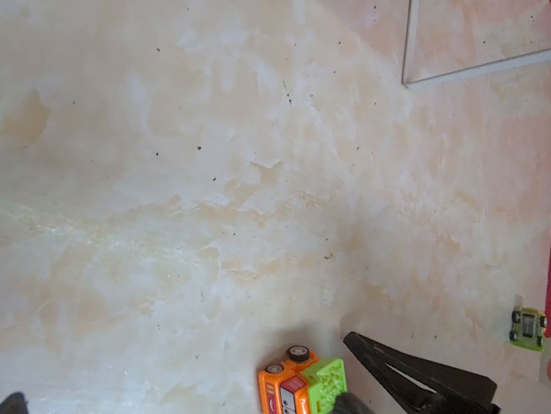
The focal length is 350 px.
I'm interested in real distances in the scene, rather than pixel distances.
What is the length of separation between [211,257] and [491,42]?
0.451 meters

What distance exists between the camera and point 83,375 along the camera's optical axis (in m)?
0.142

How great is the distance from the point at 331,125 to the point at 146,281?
6.72 inches

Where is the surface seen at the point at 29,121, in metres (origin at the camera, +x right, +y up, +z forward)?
(-0.100, 0.033, 0.125)

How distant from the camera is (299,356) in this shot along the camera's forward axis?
23.4 cm

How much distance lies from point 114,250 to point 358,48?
23.7 centimetres

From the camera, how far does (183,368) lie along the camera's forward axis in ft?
0.597

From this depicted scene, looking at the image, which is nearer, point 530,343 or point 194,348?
point 194,348

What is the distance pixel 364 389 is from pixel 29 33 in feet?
1.039

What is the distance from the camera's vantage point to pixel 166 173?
0.173 m

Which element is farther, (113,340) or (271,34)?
(271,34)

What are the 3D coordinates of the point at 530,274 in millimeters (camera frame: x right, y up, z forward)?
(334, -86, 595)

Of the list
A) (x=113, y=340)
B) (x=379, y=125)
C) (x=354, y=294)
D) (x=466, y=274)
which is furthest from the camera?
(x=466, y=274)

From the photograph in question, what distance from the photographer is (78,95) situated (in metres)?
0.140

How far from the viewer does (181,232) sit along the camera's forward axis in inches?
7.09

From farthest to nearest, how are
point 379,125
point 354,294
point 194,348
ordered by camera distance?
point 379,125
point 354,294
point 194,348

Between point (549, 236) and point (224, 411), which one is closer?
point (224, 411)

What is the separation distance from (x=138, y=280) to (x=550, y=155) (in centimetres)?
68.4

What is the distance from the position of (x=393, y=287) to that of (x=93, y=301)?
0.260 meters

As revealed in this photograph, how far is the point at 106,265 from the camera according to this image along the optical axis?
0.150 metres

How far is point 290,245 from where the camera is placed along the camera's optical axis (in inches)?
9.51

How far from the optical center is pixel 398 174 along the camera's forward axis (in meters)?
0.340

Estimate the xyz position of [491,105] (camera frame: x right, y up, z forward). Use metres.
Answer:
(0.238, 0.110, 0.490)
